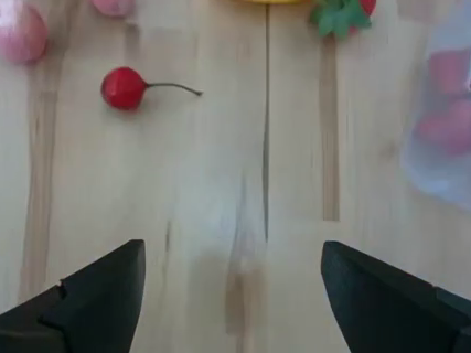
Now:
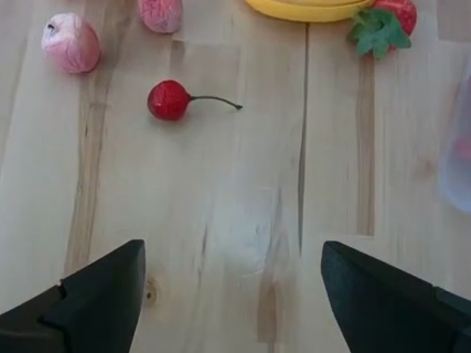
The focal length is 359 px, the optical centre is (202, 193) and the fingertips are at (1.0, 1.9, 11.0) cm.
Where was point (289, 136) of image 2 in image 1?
[252, 122]
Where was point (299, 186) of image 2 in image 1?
[263, 174]
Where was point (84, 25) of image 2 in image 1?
[27, 9]
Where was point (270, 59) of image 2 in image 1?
[230, 42]
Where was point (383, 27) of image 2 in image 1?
[343, 6]
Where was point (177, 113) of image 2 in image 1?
[133, 102]
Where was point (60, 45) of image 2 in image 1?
[1, 31]
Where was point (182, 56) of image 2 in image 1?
[137, 41]
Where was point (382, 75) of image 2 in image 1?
[344, 56]
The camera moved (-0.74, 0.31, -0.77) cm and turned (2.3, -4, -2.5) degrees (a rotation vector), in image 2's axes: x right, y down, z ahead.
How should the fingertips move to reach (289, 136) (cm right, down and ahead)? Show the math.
Match in image 1: (252, 122)
Lens distortion: small
Without the rotation = (252, 122) rotated by (-2.3, 4, 2.5) degrees = (280, 139)
Disparity in x = 280 − 289 = -9 px, too small to triangulate
Estimated depth ≈ 21.7 cm
Right of the camera = (x − centre x) × depth ÷ focal length = (289 − 202) × 21.7 ÷ 359 = 5.3 cm
Down from the camera = (y − centre y) × depth ÷ focal length = (136 − 193) × 21.7 ÷ 359 = -3.4 cm
From the fingertips = (right, down, depth) − fingertips = (5.3, -3.4, 21.7) − (1.0, 1.9, 11.0) = (4.3, -5.3, 10.7) cm
Would closing now pinch that exact spot? no
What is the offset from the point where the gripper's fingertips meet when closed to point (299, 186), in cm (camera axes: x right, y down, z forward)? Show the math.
Match in image 1: (263, 174)
Lens distortion: small
Without the rotation = (263, 174) rotated by (-2.3, 4, 2.5) degrees = (290, 192)
Disparity in x = 290 − 299 = -9 px, too small to triangulate
Estimated depth ≈ 21.2 cm
Right of the camera = (x − centre x) × depth ÷ focal length = (299 − 202) × 21.2 ÷ 359 = 5.7 cm
Down from the camera = (y − centre y) × depth ÷ focal length = (186 − 193) × 21.2 ÷ 359 = -0.4 cm
From the fingertips = (right, down, depth) − fingertips = (5.7, -0.4, 21.2) − (1.0, 1.9, 11.0) = (4.7, -2.3, 10.2) cm
Would closing now pinch that exact spot? no
